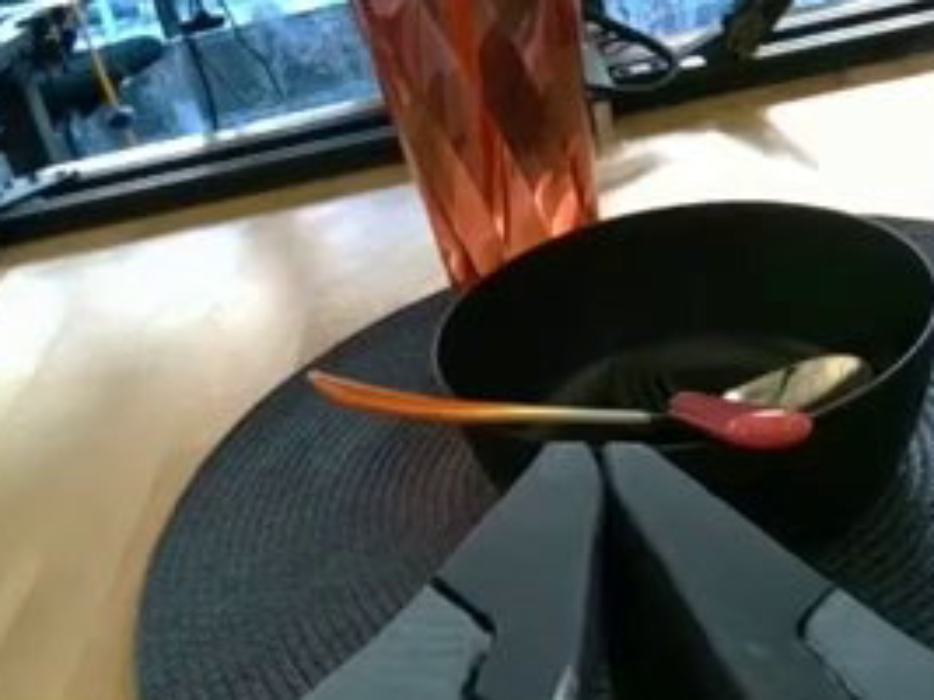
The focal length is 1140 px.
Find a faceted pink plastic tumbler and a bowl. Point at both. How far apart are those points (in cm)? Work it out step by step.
Faceted pink plastic tumbler: pixel (494, 134), depth ~ 43.7 cm
Bowl: pixel (666, 302), depth ~ 44.1 cm
Offset across the image ~ 9.3 cm
Depth offset = 44.1 - 43.7 = 0.4 cm
Distance = sqrt(offset across the image**2 + depth offset**2) = sqrt(9.3**2 + 0.4**2) = 9.3 cm
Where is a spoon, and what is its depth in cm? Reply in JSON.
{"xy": [757, 421], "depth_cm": 29.4}
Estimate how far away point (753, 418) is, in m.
0.296
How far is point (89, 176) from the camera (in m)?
0.823
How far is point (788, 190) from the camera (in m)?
0.576
